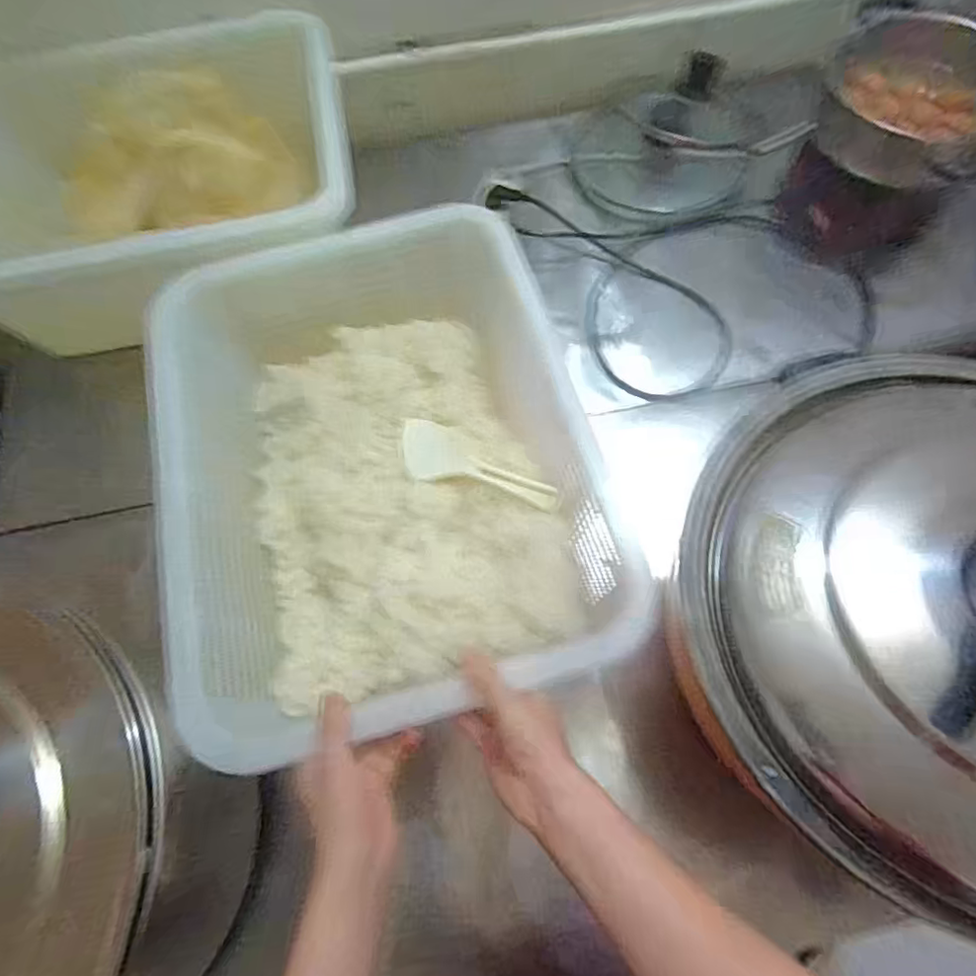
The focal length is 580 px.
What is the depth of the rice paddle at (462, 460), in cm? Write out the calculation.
Edge pixels: (402, 452), (557, 490)
True span ~ 18.2 cm
Span in the image = sqrt((557 - 402)**2 + (490 - 452)**2) = 160 px
Distance from the camera = focal length * true span / span in the image = 580 * 18.2 / 160 = 66.0 cm
